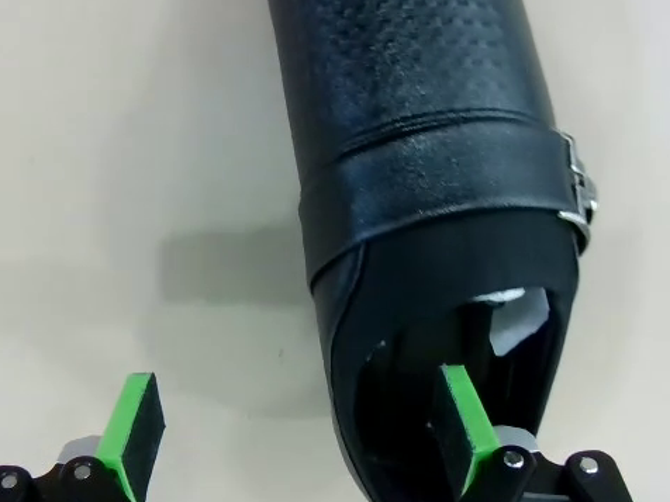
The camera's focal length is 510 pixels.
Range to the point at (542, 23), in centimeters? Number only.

17.9

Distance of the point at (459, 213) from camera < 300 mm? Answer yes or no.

yes

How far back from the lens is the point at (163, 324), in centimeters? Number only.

21.3

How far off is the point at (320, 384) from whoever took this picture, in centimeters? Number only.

23.0

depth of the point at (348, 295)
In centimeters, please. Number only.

11.9

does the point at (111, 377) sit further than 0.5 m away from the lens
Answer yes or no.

no

